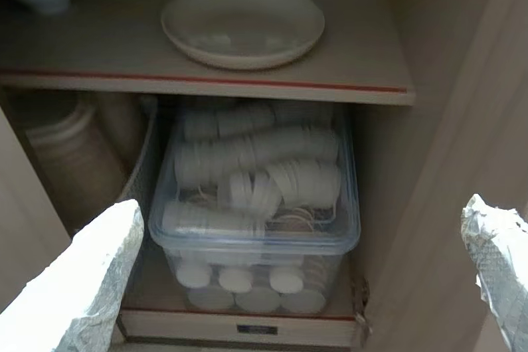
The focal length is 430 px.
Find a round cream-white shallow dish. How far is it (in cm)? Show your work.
Location: (242, 28)
Endpoints: (165, 33), (323, 33)
Size in the image = 323 - 165 = 158 px
Actual size ≈ 19.7 cm
Depth = focal length * actual size / size in the image = 430 * 19.7 / 158 = 53.6 cm
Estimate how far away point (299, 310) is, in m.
0.764
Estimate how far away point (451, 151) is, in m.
0.378
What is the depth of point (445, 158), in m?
0.390
